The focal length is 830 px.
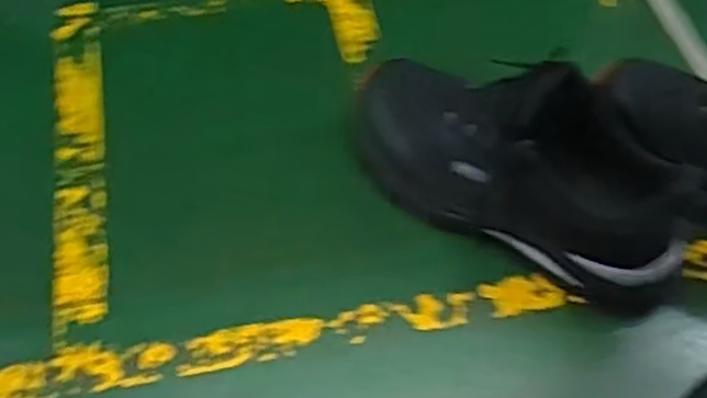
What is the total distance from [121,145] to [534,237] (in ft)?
1.26

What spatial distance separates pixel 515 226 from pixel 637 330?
0.445ft

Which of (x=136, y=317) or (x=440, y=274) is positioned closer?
(x=136, y=317)

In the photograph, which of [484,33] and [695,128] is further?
[484,33]

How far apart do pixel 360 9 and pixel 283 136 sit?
0.18 meters

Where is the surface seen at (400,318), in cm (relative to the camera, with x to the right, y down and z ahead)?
(3.8, 9.8, 67.8)

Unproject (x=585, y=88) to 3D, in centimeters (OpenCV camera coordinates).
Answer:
(17.5, -8.3, 63.2)

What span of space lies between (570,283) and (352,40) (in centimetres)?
35.1

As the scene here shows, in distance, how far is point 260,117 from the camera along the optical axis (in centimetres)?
82.2

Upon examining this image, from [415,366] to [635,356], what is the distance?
0.584 ft

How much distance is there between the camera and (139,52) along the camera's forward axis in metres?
0.85

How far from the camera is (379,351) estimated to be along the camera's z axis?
663mm

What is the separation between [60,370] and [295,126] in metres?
0.33

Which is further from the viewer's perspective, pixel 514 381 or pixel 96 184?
pixel 96 184

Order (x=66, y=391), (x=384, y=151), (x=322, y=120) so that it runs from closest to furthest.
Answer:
1. (x=66, y=391)
2. (x=384, y=151)
3. (x=322, y=120)

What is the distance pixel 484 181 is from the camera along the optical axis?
2.213 feet

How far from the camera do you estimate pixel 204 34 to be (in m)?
0.88

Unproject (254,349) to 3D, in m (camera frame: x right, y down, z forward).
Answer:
(-0.079, 0.120, 0.656)

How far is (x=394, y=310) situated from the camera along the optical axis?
680 millimetres

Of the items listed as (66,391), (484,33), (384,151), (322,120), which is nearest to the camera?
(66,391)

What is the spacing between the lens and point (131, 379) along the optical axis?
0.64m

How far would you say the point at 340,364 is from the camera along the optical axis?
2.150 ft

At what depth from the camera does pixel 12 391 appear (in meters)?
0.63
